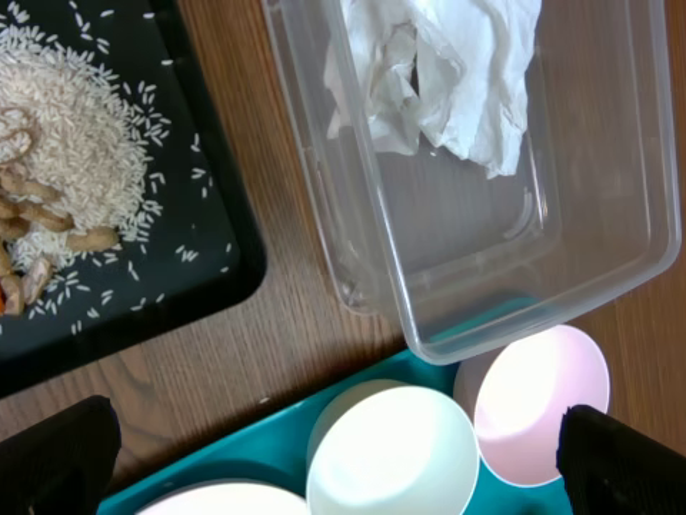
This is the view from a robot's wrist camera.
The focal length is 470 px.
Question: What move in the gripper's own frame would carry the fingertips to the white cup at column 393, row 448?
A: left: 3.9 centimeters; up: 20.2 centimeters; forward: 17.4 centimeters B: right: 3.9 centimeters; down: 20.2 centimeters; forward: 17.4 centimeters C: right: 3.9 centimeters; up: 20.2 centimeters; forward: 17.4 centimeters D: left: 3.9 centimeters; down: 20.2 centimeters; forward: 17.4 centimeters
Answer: B

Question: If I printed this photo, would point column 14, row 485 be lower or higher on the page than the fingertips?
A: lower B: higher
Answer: A

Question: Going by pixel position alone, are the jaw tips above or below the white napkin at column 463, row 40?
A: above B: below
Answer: B

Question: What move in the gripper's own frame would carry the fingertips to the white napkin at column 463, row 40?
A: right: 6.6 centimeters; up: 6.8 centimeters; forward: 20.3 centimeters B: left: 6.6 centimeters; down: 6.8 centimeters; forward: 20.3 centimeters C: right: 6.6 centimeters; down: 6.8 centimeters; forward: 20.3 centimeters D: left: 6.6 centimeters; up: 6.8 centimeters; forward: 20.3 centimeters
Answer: A

